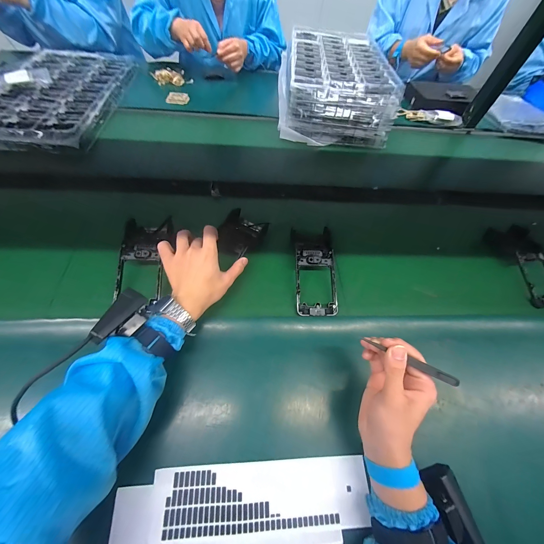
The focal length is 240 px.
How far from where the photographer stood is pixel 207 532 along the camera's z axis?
0.916ft

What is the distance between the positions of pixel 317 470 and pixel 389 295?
0.978 ft

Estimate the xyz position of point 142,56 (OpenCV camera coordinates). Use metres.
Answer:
(-0.557, -0.925, 1.047)

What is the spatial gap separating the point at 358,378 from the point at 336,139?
0.644 meters

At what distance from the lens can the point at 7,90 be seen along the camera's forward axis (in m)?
0.637

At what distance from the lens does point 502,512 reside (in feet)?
1.040

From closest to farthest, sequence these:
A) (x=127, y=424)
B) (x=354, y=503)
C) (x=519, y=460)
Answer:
(x=127, y=424)
(x=354, y=503)
(x=519, y=460)

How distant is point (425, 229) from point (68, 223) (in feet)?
2.924

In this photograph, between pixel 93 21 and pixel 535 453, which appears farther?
pixel 93 21

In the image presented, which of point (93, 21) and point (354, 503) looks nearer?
point (354, 503)

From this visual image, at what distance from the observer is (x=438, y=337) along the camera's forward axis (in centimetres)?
40.1

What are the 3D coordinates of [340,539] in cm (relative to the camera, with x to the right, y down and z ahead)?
(8.0, 31.4, 28.6)

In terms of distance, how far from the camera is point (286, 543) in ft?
0.919

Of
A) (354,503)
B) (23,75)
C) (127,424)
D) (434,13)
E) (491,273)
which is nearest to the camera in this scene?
(127,424)

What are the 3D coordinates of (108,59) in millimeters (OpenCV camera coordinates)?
(-537, -699, 799)

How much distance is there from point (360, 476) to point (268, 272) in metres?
0.325

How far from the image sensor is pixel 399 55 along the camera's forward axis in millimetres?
948

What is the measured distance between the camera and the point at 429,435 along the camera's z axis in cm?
35.0

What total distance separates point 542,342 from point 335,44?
0.988 meters

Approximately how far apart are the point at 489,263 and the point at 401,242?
17.5 cm

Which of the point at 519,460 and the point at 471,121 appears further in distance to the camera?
the point at 471,121

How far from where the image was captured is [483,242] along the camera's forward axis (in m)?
0.529

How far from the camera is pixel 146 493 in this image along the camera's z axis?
292 millimetres
